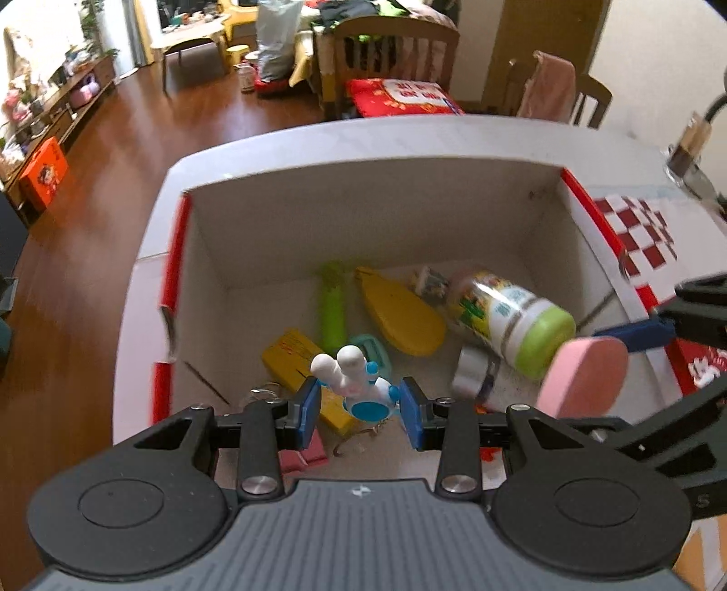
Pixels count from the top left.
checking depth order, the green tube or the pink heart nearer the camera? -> The pink heart is in front.
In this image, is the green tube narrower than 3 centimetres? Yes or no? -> Yes.
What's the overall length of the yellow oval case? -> 7.8 centimetres or so.
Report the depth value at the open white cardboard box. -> It's 22.5 centimetres away.
